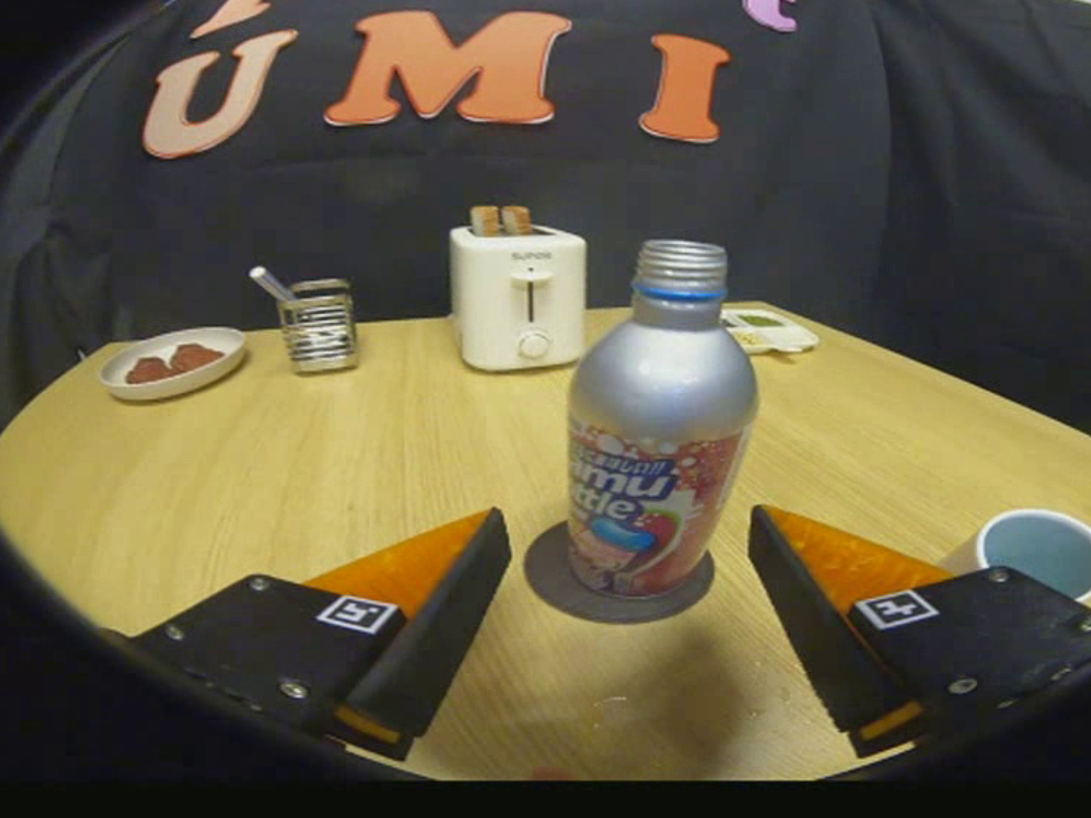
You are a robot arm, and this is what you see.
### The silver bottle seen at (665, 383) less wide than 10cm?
Yes

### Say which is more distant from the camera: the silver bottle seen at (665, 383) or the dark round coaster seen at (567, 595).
It's the dark round coaster.

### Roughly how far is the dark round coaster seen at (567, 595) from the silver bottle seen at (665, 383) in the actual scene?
Around 133mm.

